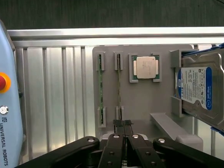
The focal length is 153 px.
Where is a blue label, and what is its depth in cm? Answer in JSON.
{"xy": [199, 88], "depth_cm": 22.4}
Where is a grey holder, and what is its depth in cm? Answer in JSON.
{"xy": [147, 103], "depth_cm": 31.6}
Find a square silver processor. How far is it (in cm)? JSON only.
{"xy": [144, 67], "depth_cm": 29.9}
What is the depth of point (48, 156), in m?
0.080
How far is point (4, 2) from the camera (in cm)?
111.4
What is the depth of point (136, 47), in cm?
31.2
